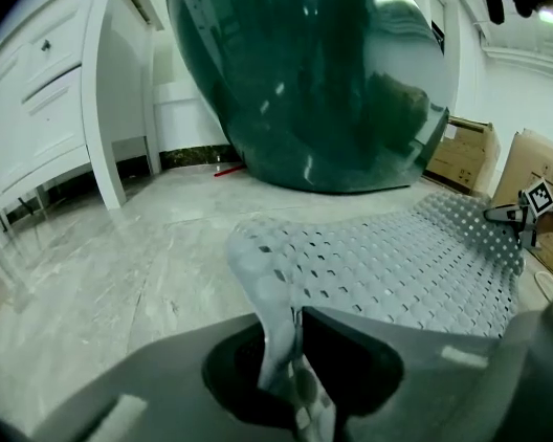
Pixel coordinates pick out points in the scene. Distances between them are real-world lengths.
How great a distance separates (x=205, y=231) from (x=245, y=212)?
3.61 inches

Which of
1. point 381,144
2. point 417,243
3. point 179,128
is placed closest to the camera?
point 417,243

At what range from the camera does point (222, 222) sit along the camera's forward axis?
0.293 meters

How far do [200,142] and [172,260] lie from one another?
0.708 meters

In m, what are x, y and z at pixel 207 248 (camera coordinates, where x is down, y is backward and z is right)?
(0.041, -0.229, -0.104)

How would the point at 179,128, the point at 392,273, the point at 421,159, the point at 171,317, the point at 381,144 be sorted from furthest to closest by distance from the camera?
1. the point at 179,128
2. the point at 421,159
3. the point at 381,144
4. the point at 392,273
5. the point at 171,317

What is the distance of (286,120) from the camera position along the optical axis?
12.38 inches

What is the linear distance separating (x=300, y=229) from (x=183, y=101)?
0.826m

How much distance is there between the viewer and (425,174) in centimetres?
90.6

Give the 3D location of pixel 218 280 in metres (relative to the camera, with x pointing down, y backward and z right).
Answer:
(0.070, -0.179, -0.071)

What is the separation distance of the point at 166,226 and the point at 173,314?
0.195 m

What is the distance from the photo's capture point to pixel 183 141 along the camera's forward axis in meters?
0.688

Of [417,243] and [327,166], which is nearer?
[417,243]

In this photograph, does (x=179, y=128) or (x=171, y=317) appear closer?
(x=171, y=317)

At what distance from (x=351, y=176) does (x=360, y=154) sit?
63 mm

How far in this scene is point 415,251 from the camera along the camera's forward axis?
0.212 meters

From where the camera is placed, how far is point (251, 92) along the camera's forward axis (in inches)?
11.39

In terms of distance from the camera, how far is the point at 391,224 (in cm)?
28.9

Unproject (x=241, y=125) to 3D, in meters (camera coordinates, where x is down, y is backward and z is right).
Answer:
(-0.238, -0.361, -0.091)

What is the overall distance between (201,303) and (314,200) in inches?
12.85

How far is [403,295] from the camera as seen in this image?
146 mm

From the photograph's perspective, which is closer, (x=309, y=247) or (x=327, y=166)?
(x=309, y=247)

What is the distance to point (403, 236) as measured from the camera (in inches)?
9.94
